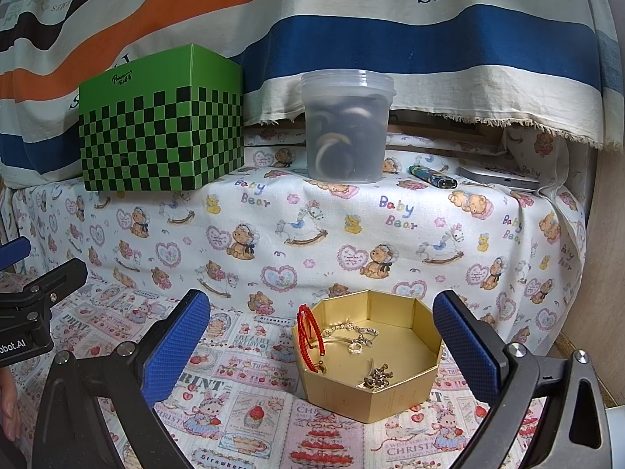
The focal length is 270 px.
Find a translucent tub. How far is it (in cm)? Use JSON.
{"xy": [346, 129], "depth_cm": 23.0}
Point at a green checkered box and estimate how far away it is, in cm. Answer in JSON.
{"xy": [161, 137], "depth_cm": 20.3}
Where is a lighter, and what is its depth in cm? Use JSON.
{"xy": [431, 177], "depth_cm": 25.3}
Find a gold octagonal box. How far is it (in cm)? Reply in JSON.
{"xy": [410, 393], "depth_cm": 14.5}
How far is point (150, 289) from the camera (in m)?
0.282
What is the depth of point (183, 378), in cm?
17.3
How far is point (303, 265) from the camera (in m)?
0.253
